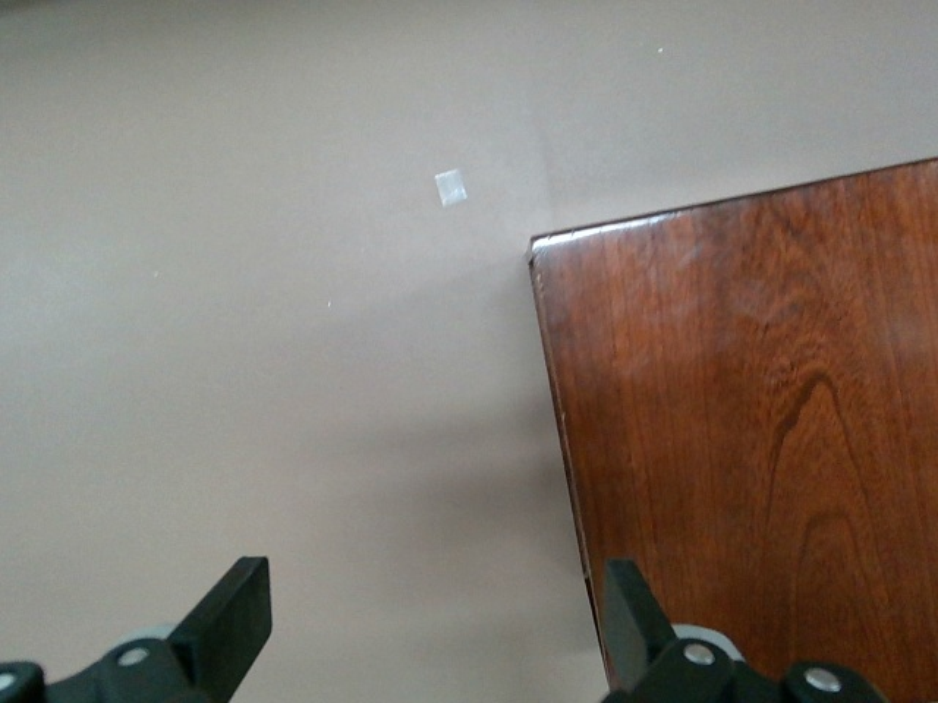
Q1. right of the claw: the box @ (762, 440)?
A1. Yes

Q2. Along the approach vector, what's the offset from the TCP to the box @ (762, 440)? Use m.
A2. 0.186 m

